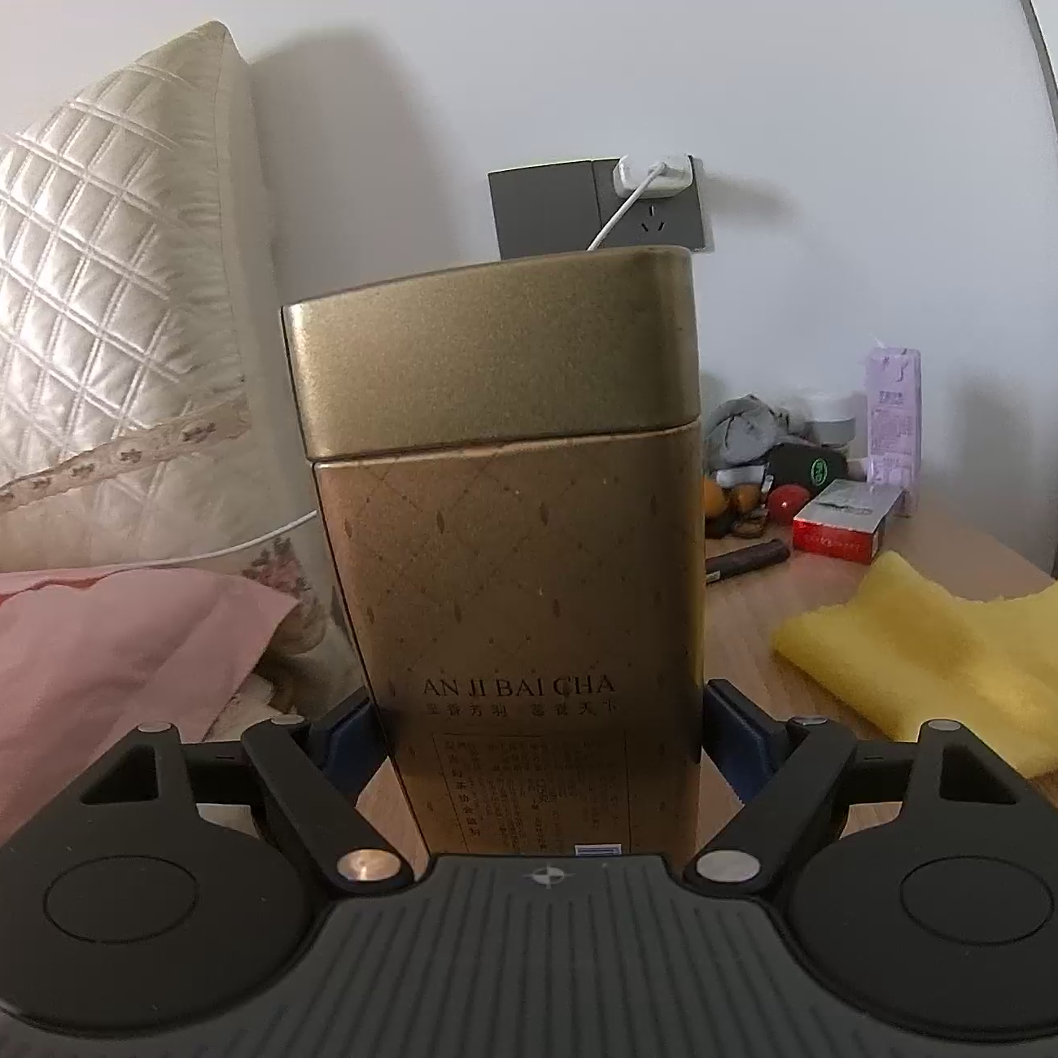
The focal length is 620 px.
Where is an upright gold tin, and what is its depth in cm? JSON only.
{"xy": [508, 521], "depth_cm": 9.8}
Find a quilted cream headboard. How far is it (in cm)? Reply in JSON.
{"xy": [69, 269], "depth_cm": 32.2}
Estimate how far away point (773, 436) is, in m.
0.457
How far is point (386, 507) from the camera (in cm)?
10.1
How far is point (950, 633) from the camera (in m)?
0.221
